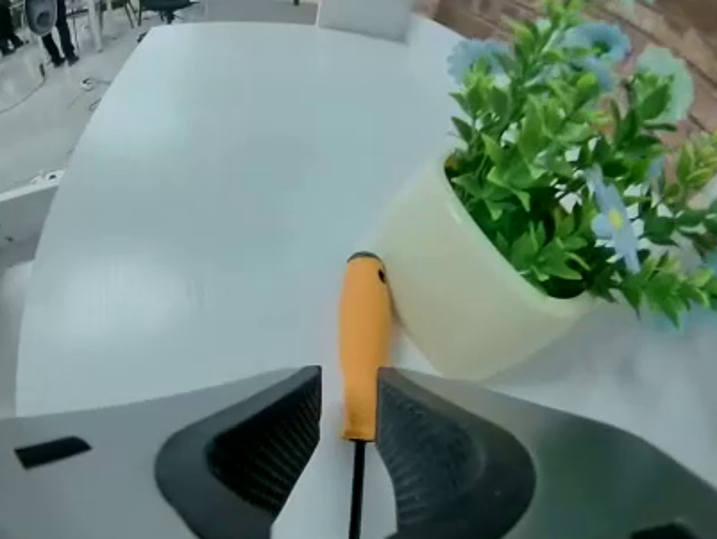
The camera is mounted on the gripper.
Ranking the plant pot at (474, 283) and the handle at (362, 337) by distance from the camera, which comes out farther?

The handle is the farther one.

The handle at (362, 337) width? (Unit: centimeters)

I'd say 2.5 centimeters.

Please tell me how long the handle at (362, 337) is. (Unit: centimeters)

Around 9.5 centimeters, longest side.

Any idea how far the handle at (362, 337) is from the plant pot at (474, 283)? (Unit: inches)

The distance is about 2.4 inches.

